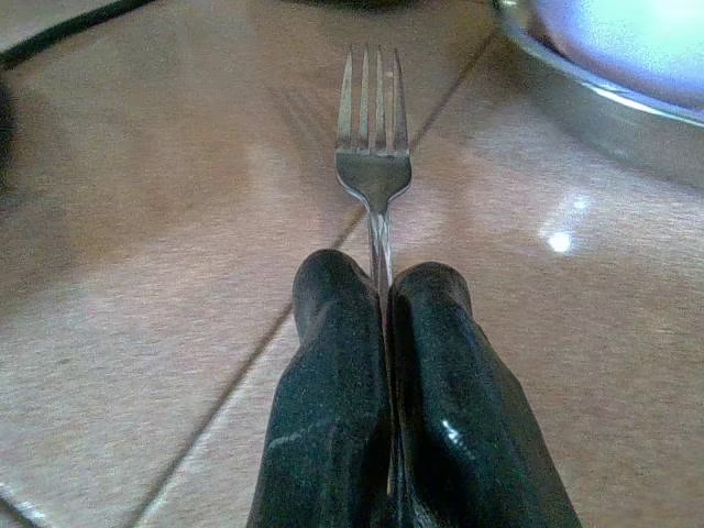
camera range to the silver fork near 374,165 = 14.1 centimetres
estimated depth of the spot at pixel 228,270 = 12.9 centimetres
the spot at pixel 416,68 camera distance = 19.5 centimetres
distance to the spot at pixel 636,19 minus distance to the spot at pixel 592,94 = -3.0 centimetres
